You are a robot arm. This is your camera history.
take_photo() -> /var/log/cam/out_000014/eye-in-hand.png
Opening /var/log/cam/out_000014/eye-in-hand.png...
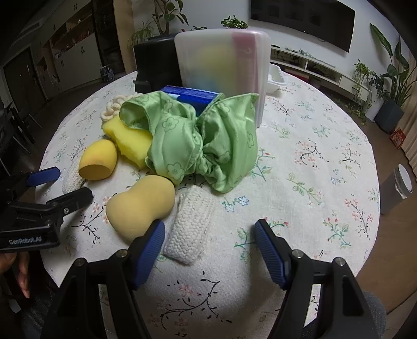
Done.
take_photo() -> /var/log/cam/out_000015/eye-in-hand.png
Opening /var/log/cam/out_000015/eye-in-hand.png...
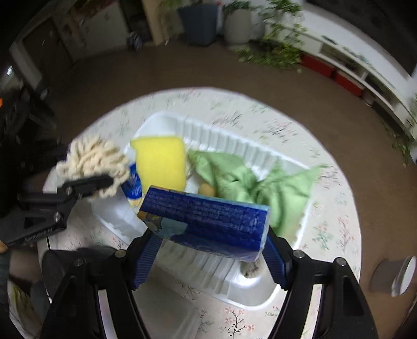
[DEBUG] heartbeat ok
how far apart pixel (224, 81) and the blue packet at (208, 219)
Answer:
119.3 centimetres
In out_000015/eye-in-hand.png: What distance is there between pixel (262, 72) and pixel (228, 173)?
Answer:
130.6 centimetres
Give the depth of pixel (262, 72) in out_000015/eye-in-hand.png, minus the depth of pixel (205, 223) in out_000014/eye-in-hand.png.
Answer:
92.0 centimetres
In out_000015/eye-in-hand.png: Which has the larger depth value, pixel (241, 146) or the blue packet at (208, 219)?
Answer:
pixel (241, 146)
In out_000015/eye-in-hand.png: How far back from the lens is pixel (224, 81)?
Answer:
100.3 centimetres
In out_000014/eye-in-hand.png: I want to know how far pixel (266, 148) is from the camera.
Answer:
17.3 centimetres
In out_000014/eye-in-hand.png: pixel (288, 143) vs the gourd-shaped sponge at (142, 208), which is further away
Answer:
pixel (288, 143)
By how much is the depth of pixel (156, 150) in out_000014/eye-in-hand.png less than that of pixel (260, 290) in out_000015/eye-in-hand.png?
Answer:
3.9 centimetres
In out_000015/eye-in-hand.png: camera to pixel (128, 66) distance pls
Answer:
131.0 centimetres
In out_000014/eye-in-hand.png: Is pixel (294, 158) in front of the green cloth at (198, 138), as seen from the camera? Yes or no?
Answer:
no
